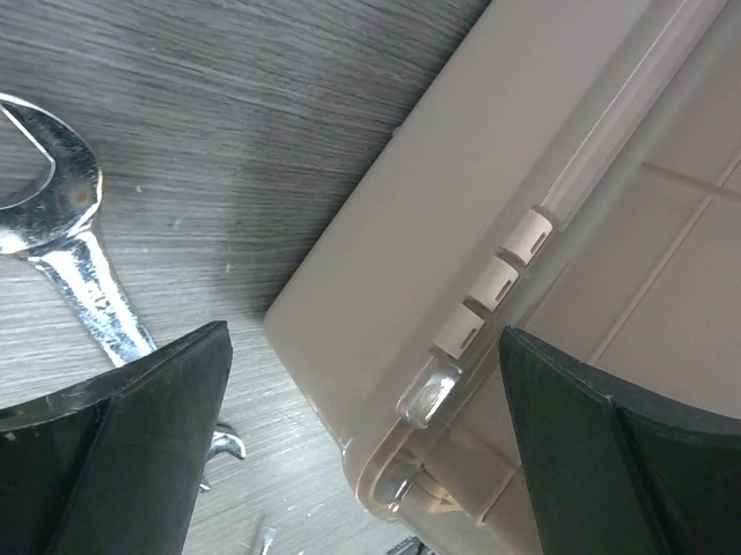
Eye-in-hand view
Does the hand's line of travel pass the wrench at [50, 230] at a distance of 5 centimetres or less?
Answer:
Nope
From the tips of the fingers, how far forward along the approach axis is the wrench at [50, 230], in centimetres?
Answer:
2.7 centimetres
